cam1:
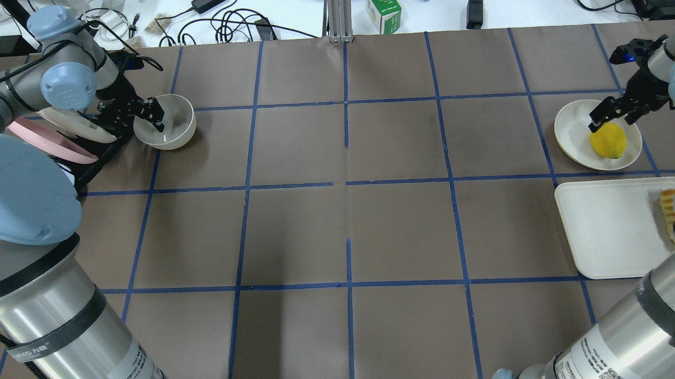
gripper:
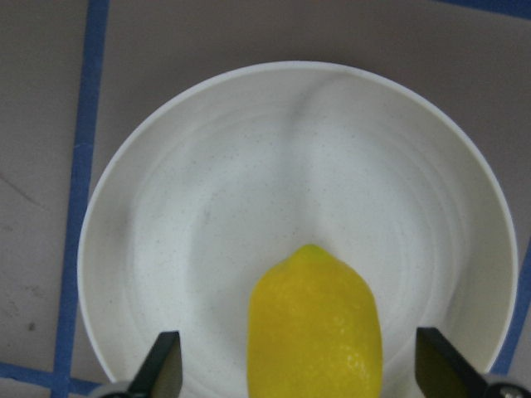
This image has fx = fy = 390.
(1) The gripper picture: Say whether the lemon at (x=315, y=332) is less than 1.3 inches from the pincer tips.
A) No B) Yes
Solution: B) Yes
